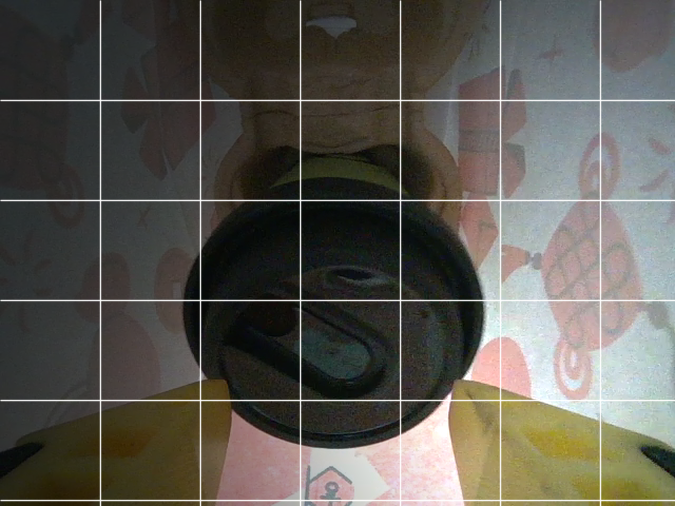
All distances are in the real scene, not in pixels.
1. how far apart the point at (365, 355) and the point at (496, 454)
5 cm
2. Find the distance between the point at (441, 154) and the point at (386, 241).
9 cm
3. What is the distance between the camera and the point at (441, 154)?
17 cm
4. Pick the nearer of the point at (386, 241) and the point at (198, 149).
The point at (386, 241)
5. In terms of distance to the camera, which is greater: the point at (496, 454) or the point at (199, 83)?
The point at (199, 83)
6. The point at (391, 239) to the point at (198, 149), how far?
12 cm
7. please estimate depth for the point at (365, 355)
11 cm
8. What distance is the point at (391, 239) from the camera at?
10 cm
